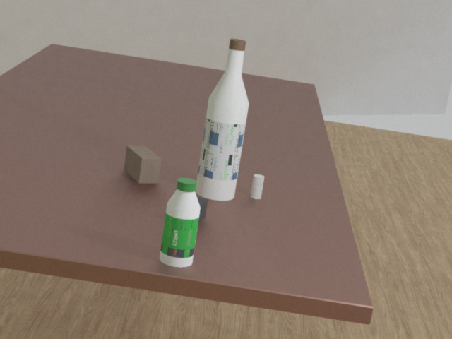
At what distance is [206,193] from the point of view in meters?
1.827

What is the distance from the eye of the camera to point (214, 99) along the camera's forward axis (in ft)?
5.869

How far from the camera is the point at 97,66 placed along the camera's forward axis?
2.982 m

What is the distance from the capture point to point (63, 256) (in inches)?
56.84

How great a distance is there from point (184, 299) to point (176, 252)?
1.720 m

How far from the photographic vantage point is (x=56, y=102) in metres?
2.422

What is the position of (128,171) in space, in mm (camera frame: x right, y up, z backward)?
(-192, -3, -1905)

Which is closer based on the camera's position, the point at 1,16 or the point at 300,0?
the point at 1,16

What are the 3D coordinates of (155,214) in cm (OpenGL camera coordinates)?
(-12.4, -7.9, -169.4)

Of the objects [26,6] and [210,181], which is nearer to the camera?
[210,181]

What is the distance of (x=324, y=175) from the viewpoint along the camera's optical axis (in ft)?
6.956

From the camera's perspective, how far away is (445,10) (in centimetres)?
681.4

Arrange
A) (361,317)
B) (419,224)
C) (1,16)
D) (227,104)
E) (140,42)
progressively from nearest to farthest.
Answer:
(361,317) < (227,104) < (419,224) < (1,16) < (140,42)

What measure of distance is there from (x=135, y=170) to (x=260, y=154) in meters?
0.432

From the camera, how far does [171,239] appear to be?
1.459m

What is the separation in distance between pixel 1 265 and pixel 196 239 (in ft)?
1.079

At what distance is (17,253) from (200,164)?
0.496m
